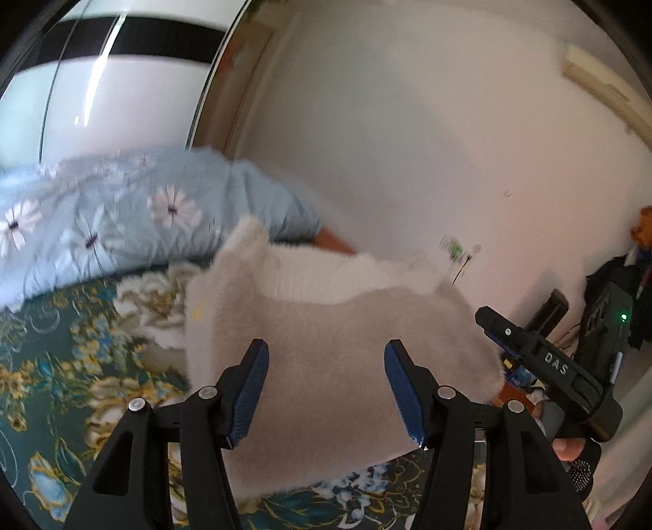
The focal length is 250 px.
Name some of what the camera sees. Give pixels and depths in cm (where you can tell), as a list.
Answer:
- fluffy beige sweater [334,346]
- crumpled light blue floral quilt [101,219]
- dark teal floral bedspread [61,367]
- white wall [407,142]: 150.0 cm

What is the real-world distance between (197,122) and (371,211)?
4.579 feet

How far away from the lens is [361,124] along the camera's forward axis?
1.694m

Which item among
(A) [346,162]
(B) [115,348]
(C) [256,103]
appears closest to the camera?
(B) [115,348]

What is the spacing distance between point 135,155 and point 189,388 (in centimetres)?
99.5

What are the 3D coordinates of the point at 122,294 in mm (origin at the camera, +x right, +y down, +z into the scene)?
(-337, 23, 316)

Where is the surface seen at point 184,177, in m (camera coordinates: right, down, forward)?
(-0.387, -0.285, 0.569)

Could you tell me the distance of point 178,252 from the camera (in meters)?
0.420

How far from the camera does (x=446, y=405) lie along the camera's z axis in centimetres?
6.9

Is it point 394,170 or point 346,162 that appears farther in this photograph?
point 346,162

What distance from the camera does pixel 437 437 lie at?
2.47 inches

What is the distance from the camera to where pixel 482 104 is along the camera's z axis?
3.505 ft

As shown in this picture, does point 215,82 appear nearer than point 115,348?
No

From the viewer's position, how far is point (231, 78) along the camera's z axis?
2.148 meters

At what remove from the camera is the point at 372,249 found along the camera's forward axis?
187.1 cm

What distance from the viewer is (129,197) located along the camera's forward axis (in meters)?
0.420

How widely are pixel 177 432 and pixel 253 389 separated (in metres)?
0.035

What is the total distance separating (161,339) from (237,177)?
1.724 feet
